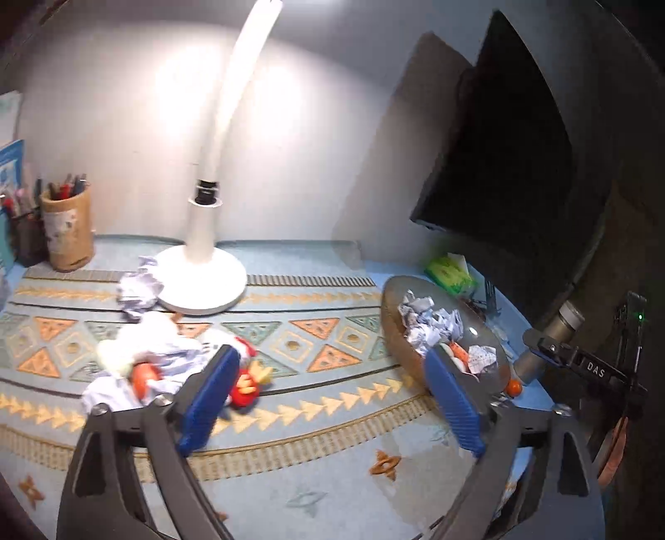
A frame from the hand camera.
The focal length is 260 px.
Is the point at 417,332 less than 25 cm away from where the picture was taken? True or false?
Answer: False
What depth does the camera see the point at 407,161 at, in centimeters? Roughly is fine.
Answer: 49 cm
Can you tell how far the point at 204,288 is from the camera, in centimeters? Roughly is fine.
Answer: 33 cm
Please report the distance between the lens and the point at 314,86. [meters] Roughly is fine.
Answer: 0.33 m
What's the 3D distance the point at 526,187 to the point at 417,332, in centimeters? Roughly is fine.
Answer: 57 cm
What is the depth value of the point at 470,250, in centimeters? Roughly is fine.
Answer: 78 cm
